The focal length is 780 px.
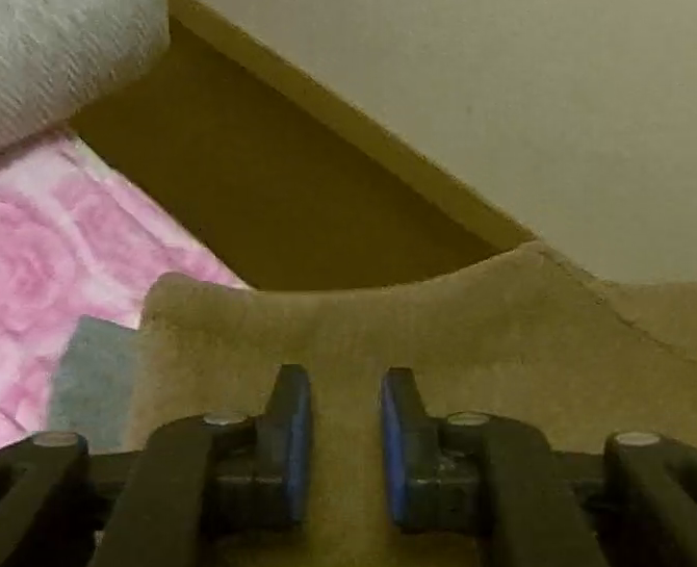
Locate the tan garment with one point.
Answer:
(626, 355)

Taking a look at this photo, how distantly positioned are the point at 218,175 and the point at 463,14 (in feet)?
1.746

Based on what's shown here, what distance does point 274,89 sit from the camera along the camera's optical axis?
1.629 m

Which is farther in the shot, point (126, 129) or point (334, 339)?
point (126, 129)

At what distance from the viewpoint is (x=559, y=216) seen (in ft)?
4.378

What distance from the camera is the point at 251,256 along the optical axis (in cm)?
131.5

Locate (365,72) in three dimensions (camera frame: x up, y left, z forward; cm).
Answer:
(40.1, -3.3, 144.9)

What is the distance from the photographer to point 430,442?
10.8cm

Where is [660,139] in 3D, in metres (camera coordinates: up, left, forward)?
(0.219, -0.494, 1.152)

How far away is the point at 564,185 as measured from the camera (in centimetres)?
130.2

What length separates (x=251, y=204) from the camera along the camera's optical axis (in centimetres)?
139.6

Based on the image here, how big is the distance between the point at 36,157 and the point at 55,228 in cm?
6.3

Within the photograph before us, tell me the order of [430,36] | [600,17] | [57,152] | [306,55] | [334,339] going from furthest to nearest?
[306,55]
[430,36]
[600,17]
[57,152]
[334,339]

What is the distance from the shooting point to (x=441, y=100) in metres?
1.377

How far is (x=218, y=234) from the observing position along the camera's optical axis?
133.2 cm

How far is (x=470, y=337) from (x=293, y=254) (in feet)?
3.889

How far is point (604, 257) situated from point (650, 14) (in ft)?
1.437
